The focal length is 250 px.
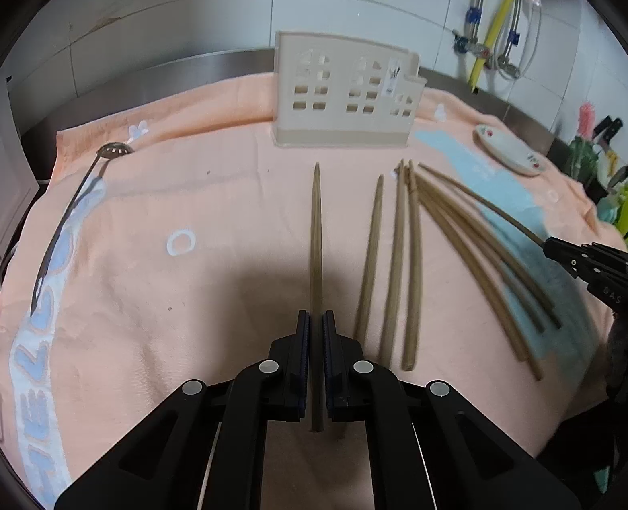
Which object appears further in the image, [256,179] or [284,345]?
[256,179]

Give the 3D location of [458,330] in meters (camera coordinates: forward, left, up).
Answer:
(0.148, -0.102, -0.053)

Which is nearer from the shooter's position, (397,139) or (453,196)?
(453,196)

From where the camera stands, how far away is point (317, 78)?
0.217 meters

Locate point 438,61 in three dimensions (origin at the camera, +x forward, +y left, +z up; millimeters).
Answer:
(346, -257, 401)

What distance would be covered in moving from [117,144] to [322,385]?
13.66 inches

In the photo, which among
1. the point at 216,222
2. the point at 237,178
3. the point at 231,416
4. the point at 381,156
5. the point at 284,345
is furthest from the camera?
the point at 381,156

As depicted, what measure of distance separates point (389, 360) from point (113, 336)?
178mm

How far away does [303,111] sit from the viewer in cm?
24.7

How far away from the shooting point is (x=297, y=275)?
165 millimetres

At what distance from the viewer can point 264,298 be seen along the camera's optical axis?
152mm

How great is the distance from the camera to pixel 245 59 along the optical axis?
0.860ft

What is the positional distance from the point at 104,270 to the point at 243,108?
274 mm

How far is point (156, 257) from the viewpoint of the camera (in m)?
0.161

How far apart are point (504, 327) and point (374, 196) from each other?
0.169 metres

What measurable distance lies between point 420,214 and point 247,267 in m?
0.167

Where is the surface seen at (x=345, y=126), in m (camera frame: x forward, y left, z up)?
(0.272, -0.038, 0.156)

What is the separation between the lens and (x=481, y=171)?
0.319 meters

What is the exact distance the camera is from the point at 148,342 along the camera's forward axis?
0.121 m

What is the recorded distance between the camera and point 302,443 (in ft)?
0.328

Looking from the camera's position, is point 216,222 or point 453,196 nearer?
point 216,222

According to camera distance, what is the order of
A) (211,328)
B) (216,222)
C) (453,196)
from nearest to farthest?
(211,328) → (216,222) → (453,196)

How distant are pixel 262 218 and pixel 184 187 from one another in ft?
0.307
